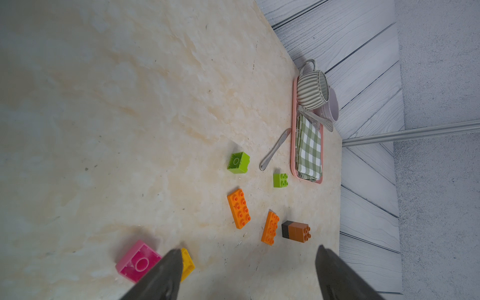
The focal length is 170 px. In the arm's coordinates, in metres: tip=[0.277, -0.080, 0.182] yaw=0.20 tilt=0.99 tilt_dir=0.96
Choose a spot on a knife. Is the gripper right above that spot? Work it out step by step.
Knife: at (264, 164)
Where the gripper would land: (144, 216)
Error right in the image: about 0.240 m
Error up in the image: about 0.079 m
Image right, in the arm's axes = (cos(yaw), sin(yaw)) = (cos(0.20), sin(0.20)) = (0.980, 0.199)
Image up, in the arm's axes = (-sin(yaw), cos(yaw)) = (-0.199, 0.980)
Move = error right * image right + error up * image up = 0.240 * (0.980, 0.199) + 0.079 * (-0.199, 0.980) = (0.219, 0.125) m
Target = tip + move = (0.277, -0.080) + (0.219, 0.125) = (0.496, 0.045) m
Length of the move = sqrt(0.219^2 + 0.125^2) = 0.252 m
Lined up (within 0.02 m)? 0.252 >= 0.02, so no
